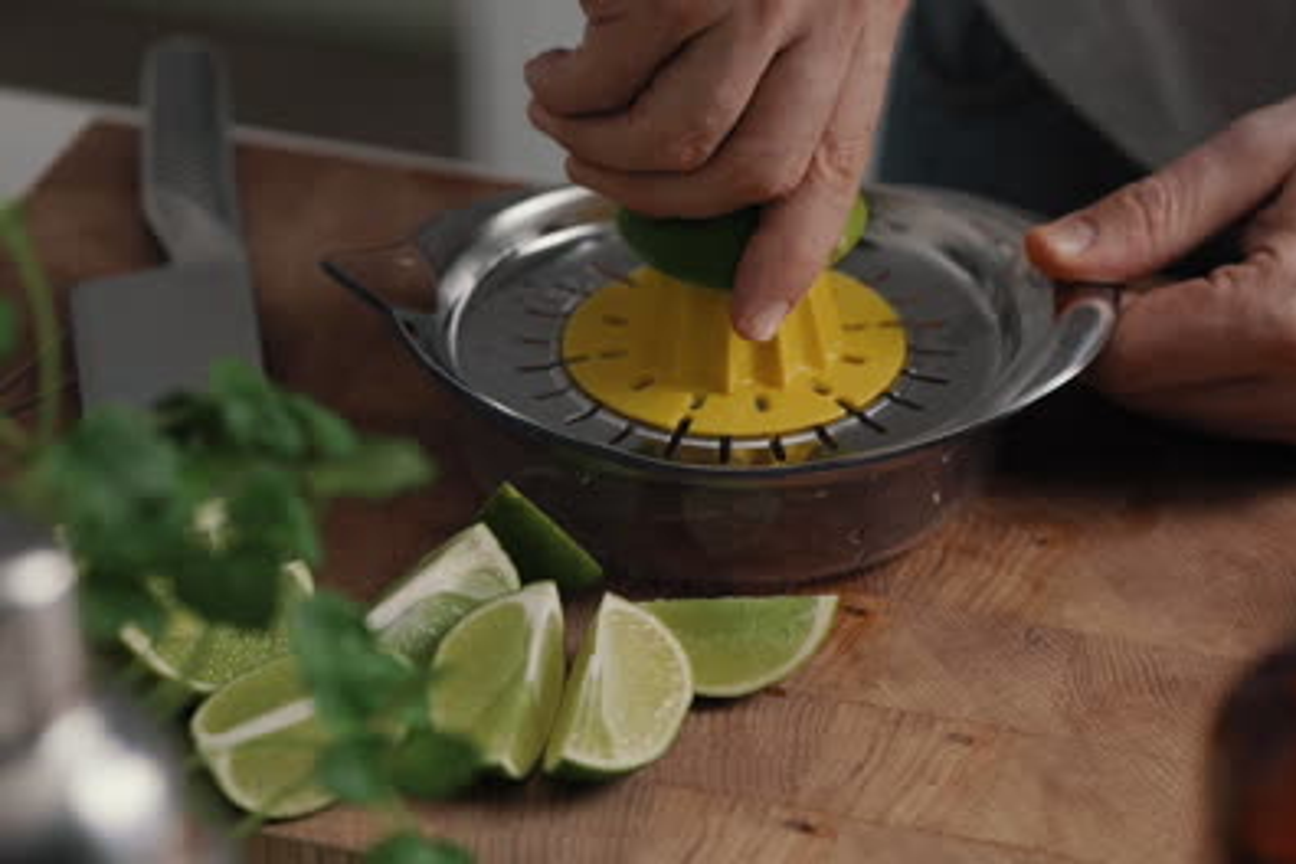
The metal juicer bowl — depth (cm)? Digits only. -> 76.8
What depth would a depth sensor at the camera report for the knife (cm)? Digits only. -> 91.3
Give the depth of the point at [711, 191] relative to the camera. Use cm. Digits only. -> 80.6
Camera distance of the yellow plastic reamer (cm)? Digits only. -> 82.2
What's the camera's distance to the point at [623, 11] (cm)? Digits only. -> 79.4
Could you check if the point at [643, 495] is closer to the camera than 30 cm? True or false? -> false
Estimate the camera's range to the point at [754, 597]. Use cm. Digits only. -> 80.1
